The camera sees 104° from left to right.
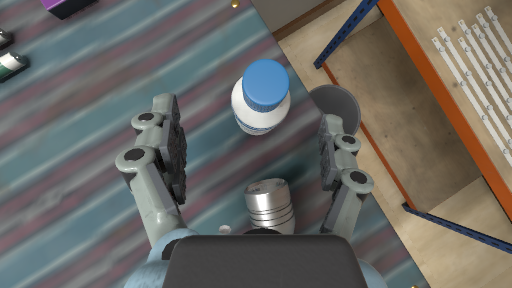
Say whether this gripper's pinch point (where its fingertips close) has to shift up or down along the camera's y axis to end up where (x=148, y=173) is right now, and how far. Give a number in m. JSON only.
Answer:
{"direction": "down", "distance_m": 0.024}

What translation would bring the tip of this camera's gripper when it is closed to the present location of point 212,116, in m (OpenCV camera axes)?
(-0.045, -0.017, 0.078)

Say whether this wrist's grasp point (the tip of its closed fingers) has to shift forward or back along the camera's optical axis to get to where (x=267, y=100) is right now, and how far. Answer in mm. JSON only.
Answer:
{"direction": "back", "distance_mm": 37}

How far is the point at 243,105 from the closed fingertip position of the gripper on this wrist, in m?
0.02

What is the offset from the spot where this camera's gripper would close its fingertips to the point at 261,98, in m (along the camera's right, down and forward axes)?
(0.006, -0.011, -0.037)

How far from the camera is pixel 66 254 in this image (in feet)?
0.70

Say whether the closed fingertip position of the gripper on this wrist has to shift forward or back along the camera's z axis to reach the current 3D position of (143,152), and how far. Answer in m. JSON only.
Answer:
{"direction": "back", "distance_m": 0.060}

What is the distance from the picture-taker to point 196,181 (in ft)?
0.72

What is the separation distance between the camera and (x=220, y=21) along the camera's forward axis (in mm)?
225

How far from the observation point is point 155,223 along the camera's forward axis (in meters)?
0.07

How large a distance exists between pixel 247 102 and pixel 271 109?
15mm

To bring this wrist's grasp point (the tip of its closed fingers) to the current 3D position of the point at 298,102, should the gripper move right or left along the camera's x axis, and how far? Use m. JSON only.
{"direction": "right", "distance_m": 0.050}

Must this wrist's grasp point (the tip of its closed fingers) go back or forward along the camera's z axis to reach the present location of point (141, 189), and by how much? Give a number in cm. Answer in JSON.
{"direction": "back", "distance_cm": 6.9}

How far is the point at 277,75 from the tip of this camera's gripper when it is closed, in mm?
46

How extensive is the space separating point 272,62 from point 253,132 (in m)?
0.08

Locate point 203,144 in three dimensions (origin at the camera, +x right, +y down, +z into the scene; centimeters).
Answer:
(-5.7, 0.1, 22.1)

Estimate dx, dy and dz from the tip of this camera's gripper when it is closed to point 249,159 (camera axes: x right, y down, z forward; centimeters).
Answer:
(-0.4, 3.0, 7.9)

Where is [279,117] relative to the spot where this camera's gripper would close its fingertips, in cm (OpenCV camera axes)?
(1.9, -0.6, -0.2)

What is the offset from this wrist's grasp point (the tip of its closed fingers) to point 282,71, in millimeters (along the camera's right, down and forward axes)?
(17, -26, -36)
